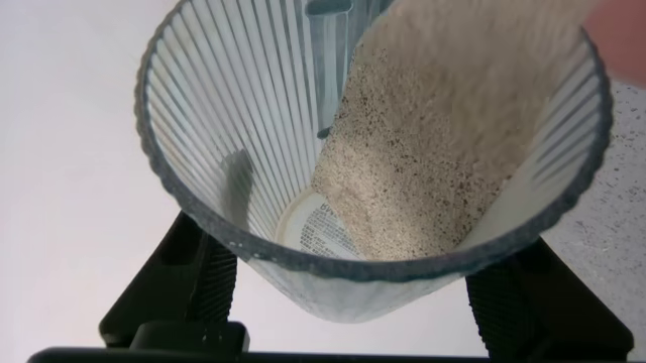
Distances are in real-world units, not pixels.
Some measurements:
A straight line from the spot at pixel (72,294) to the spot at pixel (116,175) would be 18.8 cm long.
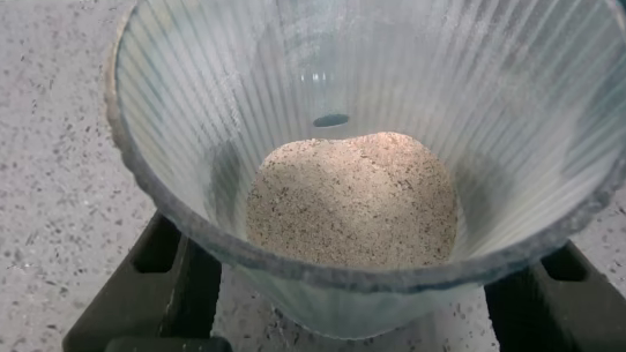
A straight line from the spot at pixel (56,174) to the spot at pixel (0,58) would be 12.4 cm long.
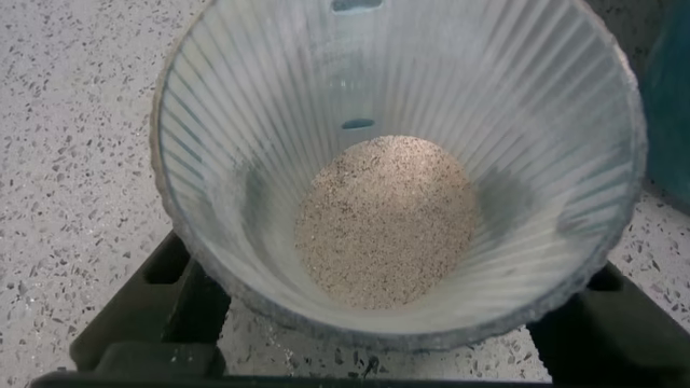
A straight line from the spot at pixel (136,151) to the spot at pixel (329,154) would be 10.5 cm long.
